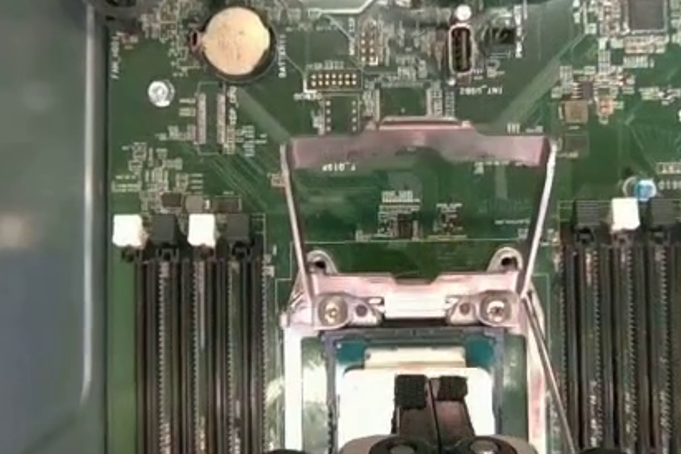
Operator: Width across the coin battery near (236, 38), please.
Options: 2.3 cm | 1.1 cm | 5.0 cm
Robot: 2.3 cm
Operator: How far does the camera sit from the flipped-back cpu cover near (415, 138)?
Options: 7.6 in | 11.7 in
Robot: 7.6 in
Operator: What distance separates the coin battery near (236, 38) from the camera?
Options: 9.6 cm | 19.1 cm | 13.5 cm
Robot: 19.1 cm
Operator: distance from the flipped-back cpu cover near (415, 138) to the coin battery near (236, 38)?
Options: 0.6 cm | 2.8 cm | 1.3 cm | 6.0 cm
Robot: 6.0 cm
